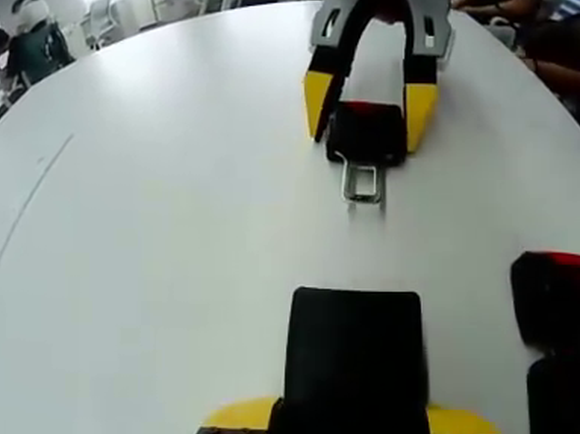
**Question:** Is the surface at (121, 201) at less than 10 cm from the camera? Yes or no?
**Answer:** No.

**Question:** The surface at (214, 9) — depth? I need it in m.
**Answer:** 1.840

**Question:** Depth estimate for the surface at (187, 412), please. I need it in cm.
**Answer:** 12.2

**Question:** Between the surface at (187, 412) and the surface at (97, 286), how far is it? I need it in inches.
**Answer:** 4.0

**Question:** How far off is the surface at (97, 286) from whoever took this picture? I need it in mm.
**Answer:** 174

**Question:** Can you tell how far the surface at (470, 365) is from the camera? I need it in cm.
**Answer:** 11.5

